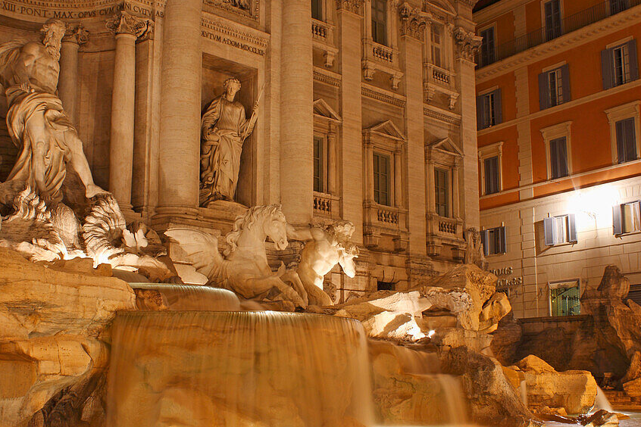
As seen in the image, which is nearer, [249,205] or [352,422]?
[352,422]

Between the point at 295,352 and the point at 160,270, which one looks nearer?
the point at 295,352

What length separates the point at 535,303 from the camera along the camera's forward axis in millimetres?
29130

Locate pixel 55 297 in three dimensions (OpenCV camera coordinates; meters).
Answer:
(-2.62, 0.84, 7.71)

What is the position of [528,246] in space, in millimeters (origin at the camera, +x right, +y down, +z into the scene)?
(7834, 1245, 29832)

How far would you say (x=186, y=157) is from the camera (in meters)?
15.9

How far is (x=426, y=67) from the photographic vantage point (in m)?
23.5

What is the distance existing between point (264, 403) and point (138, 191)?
320 inches

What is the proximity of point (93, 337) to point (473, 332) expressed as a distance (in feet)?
25.2

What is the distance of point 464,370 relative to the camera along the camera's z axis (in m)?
11.1

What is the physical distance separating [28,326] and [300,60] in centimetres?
1234

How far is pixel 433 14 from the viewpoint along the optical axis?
2400cm

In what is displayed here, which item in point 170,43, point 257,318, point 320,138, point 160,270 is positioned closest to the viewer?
point 257,318

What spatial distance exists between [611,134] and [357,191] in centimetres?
1183

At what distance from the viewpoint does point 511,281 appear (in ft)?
99.0

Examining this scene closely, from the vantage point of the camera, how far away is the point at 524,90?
3111 centimetres

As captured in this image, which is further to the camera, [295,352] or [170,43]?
[170,43]

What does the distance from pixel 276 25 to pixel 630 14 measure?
14.7 metres

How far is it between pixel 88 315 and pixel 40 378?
36.6 inches

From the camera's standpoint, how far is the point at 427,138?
921 inches

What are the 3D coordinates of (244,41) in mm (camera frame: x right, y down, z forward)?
(-1761, -3979, 18179)

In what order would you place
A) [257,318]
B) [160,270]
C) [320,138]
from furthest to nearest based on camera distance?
[320,138] → [160,270] → [257,318]

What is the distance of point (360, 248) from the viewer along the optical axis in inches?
780
